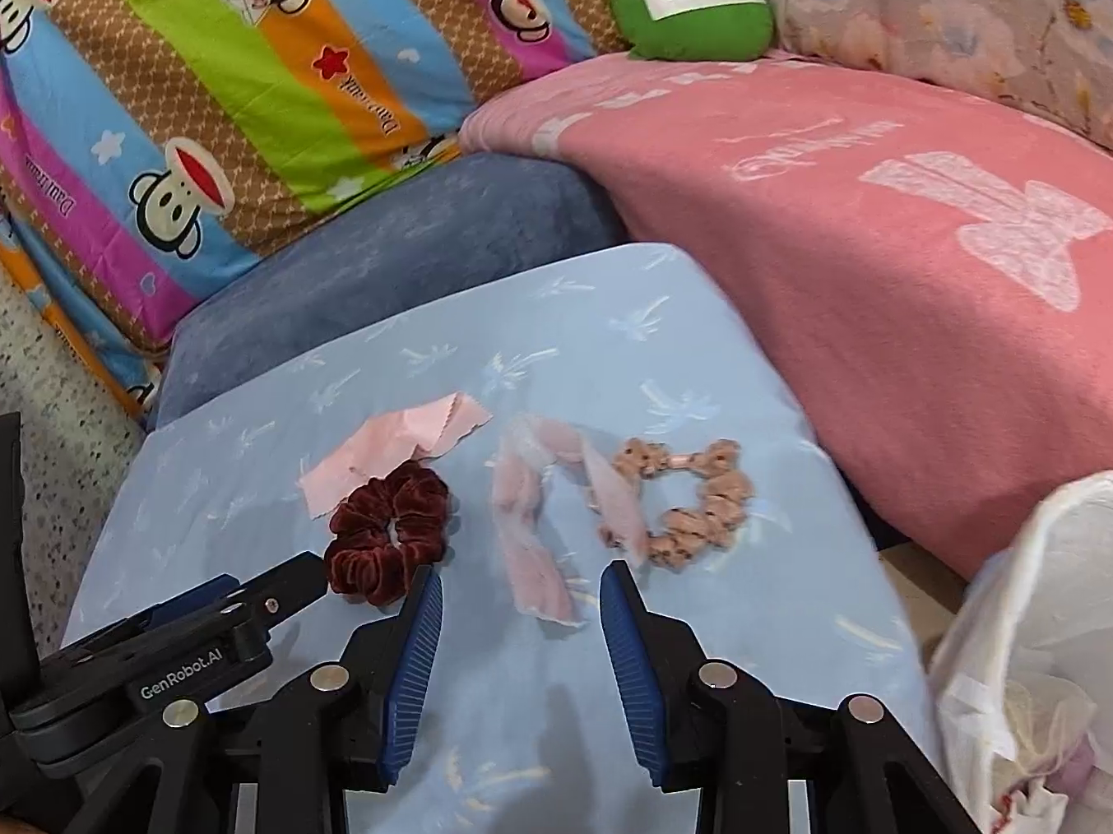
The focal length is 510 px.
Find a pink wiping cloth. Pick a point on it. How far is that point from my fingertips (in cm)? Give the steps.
Where the fingertips would meet: at (524, 599), depth: about 12.9 cm
Pink wiping cloth: at (394, 445), depth: about 32.3 cm
Ahead = object depth - fingertip depth = 32.3 - 12.9 = 19.4 cm
Right of the fingertips: about -8.2 cm
Down from the fingertips: about -4.5 cm
Total distance = sqrt(ahead^2 + right^2 + down^2) = sqrt(19.4^2 + (-8.2)^2 + (-4.5)^2) = 21.5 cm
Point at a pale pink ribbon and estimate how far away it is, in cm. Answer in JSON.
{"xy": [526, 535], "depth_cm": 23.8}
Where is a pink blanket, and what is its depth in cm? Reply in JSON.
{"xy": [886, 252], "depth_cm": 25.9}
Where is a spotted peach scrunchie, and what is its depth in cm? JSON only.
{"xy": [705, 515], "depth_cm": 21.5}
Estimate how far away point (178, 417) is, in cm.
55.5
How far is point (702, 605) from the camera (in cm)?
20.2
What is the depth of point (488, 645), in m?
0.223
